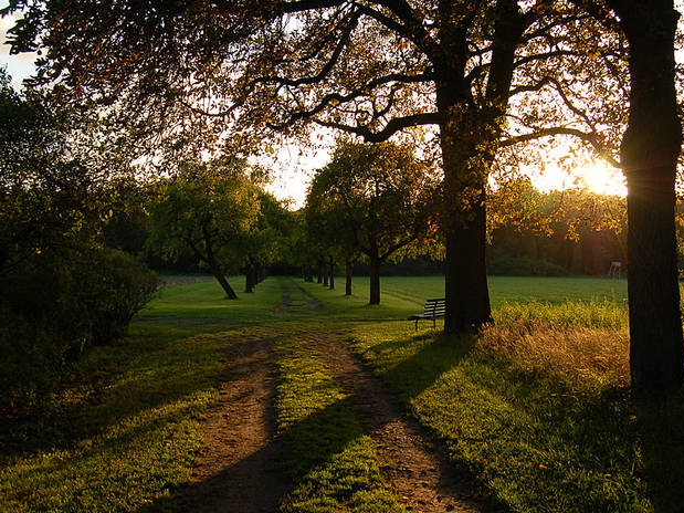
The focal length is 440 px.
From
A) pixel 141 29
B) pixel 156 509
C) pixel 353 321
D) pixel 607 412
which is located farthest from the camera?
pixel 353 321

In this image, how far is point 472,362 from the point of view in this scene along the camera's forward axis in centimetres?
1003

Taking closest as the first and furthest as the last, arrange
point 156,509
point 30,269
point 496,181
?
point 156,509, point 30,269, point 496,181

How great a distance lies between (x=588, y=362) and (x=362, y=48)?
11158mm

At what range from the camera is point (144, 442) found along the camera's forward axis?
6.35 meters

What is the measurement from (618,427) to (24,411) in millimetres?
9531

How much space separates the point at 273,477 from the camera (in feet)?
17.1

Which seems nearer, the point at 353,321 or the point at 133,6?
the point at 133,6

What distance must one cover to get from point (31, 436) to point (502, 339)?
9796mm

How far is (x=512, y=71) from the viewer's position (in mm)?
12863

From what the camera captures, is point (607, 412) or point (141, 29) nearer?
point (607, 412)

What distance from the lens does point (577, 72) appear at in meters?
11.4

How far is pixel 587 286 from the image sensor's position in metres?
63.4

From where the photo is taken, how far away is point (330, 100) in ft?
38.8

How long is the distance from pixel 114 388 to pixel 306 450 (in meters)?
5.71

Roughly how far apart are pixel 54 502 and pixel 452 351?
29.2 feet

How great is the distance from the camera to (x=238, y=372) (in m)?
10.9

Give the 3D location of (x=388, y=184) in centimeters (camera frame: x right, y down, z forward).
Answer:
(338, -524, 3200)

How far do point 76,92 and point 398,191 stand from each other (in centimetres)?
2578

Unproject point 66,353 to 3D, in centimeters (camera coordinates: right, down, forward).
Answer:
(-694, 244, 1134)

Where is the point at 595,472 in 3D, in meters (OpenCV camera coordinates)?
(2.79, 2.38, 4.82)

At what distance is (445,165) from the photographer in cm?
1004

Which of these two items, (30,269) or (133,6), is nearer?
(133,6)
